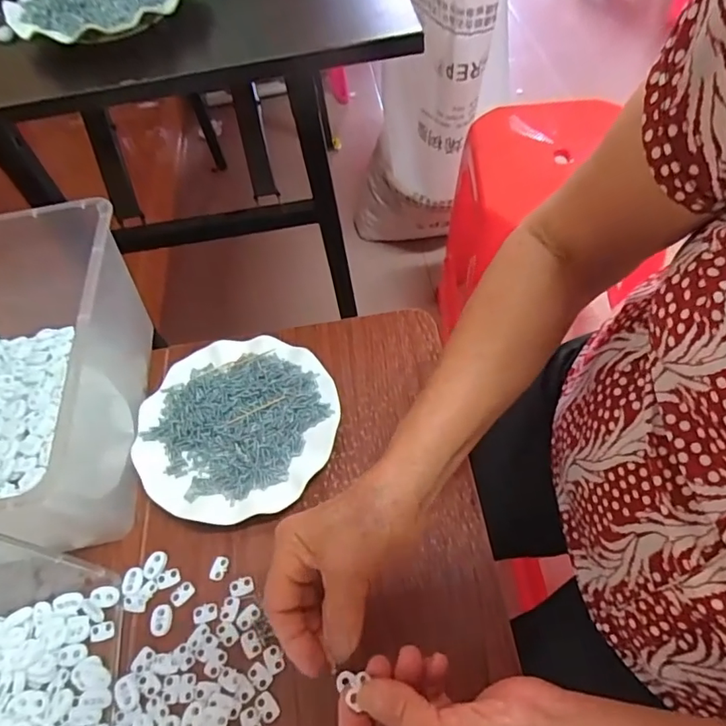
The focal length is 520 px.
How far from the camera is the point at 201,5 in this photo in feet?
1.746

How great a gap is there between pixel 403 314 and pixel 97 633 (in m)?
0.395

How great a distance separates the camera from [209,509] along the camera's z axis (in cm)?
43.3

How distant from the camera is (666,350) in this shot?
25.5 cm

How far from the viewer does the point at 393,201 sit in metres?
1.226

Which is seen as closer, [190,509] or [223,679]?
[223,679]

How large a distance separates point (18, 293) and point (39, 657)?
0.431 meters

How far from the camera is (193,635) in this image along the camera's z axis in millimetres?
391

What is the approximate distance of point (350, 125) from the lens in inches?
63.66

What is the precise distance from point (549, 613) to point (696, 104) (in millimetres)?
375

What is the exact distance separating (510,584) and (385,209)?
970 mm

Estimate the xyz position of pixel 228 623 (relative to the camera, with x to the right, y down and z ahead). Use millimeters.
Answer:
(-103, 201, 393)

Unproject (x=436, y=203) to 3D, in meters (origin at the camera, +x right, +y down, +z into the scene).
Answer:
(0.166, -0.358, 1.177)

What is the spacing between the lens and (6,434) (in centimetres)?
51.0

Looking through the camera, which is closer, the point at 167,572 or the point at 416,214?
the point at 167,572

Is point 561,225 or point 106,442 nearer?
point 561,225

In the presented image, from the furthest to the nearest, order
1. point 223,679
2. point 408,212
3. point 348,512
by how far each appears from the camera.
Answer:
1. point 408,212
2. point 223,679
3. point 348,512

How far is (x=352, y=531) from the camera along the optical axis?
0.921 feet

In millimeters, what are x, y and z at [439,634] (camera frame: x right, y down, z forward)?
(57, 204, 377)

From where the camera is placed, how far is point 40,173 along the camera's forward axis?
66.8 cm

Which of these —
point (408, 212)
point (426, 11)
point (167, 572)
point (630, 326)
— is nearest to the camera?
point (630, 326)

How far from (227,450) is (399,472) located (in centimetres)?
22.7

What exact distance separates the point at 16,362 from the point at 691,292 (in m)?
0.614
